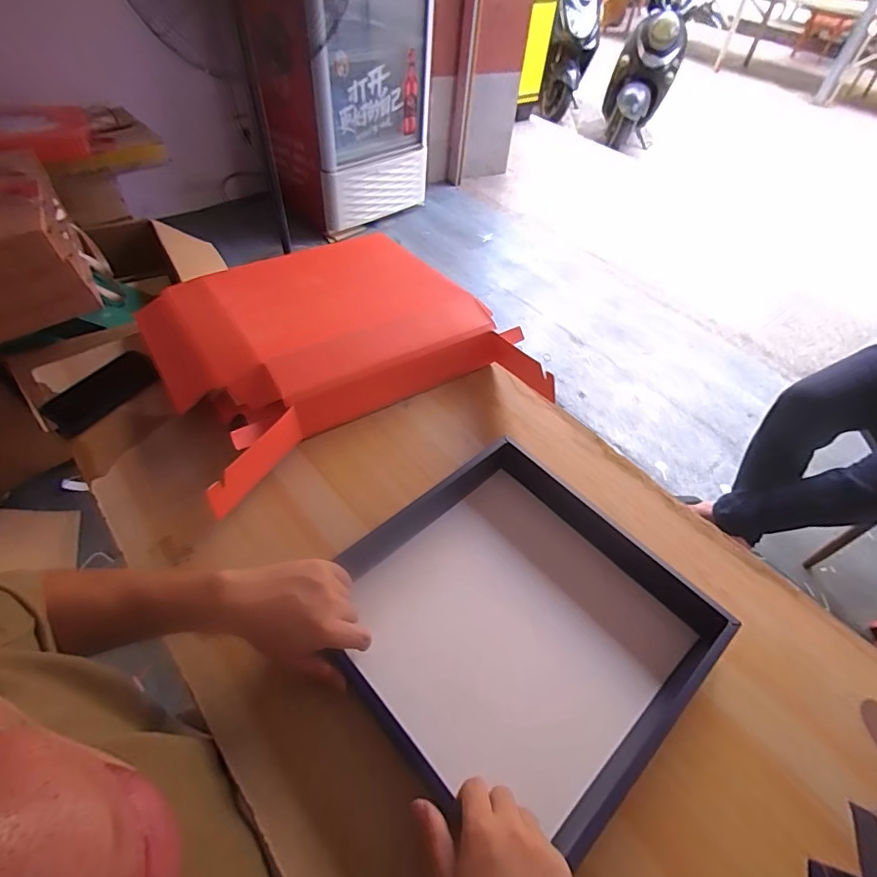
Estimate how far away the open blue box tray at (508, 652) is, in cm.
55.2
